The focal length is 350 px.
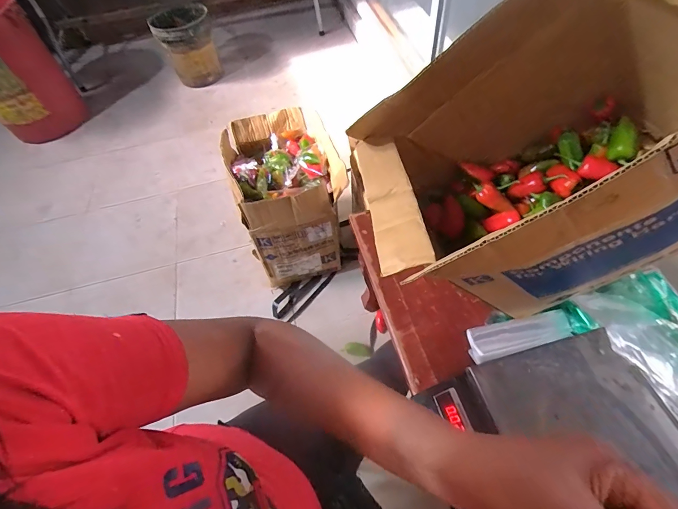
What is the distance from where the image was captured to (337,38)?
2.201 m

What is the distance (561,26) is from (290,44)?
6.707 feet

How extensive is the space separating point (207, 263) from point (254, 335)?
3.720 feet

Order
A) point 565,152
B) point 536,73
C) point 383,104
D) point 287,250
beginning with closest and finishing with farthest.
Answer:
point 383,104 → point 536,73 → point 565,152 → point 287,250

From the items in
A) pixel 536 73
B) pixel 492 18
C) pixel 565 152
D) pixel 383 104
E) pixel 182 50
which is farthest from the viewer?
pixel 182 50

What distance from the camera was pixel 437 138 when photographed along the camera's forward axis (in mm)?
631

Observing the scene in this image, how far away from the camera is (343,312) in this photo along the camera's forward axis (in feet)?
3.869

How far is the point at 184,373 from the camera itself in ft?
0.865

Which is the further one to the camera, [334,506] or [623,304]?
[623,304]

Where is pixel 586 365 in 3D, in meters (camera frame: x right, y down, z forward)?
(0.366, 0.164, 0.512)

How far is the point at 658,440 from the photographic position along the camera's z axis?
0.455 metres

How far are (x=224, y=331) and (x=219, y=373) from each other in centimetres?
3.9

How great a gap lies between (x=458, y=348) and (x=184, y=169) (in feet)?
4.885

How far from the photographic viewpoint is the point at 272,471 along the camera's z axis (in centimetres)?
37.6

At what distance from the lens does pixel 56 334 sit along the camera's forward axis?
21.3 centimetres

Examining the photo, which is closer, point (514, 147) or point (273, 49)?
point (514, 147)

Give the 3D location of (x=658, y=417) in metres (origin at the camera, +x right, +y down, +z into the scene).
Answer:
(0.425, 0.216, 0.460)

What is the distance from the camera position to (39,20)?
1.927 metres

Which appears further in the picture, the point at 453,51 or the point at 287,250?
the point at 287,250

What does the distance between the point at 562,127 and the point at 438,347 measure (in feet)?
1.501

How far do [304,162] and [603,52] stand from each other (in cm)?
71.9

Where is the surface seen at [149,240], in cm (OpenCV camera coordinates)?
(-82.7, -6.0, 150.6)

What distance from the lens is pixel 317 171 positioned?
40.86 inches
